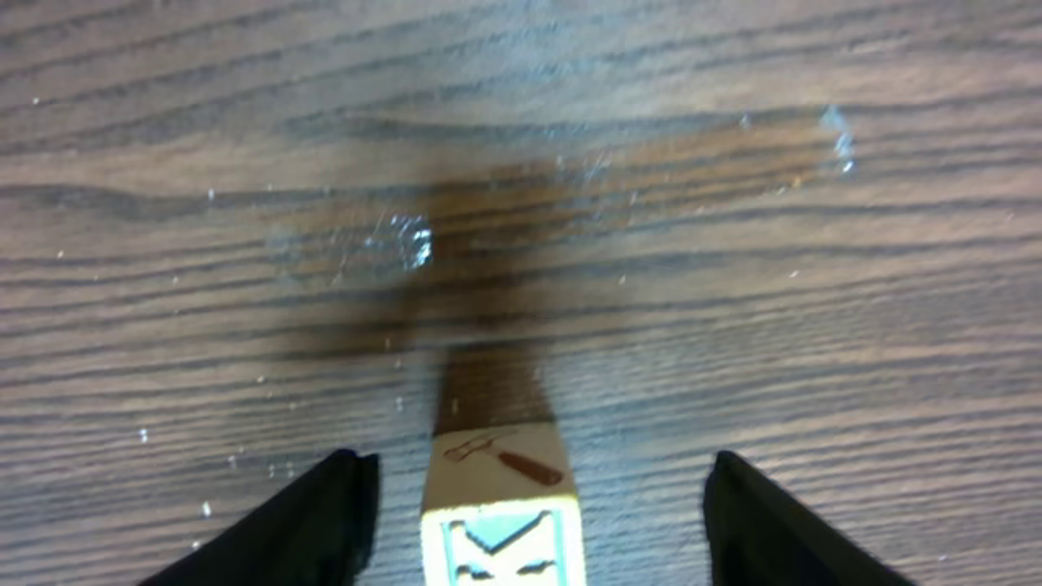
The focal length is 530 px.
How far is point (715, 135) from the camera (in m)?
0.116
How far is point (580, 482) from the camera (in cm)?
13.1
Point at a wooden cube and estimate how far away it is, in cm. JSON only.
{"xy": [500, 529], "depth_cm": 9.6}
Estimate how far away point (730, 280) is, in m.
0.123
